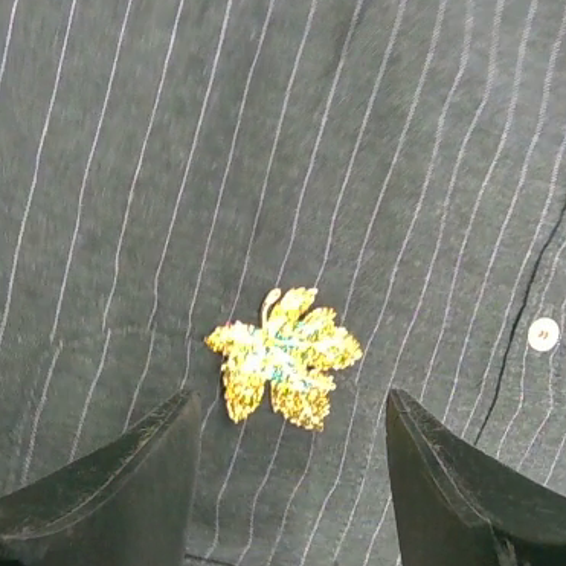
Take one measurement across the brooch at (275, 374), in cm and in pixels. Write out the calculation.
Actual size ≈ 4.2 cm
Edges: (227, 408), (342, 328)
Size in pixels = sqrt((342 - 227)^2 + (408 - 328)^2) = 140 px
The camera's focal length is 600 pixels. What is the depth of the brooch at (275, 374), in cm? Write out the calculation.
Distance from the camera = focal length * actual size / size in pixels = 600 * 4.2 / 140 = 18.0 cm
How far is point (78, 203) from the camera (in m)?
0.15
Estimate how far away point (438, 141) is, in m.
0.18
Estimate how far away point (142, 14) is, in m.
0.15
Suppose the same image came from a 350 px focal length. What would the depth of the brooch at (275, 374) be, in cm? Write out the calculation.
Distance from the camera = focal length * actual size / size in pixels = 350 * 4.2 / 140 = 10.5 cm
